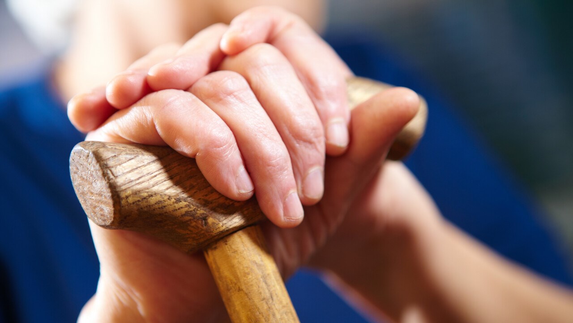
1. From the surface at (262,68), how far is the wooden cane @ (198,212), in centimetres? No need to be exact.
I get 6 centimetres.
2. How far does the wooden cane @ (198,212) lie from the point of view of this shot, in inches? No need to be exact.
7 inches or so.
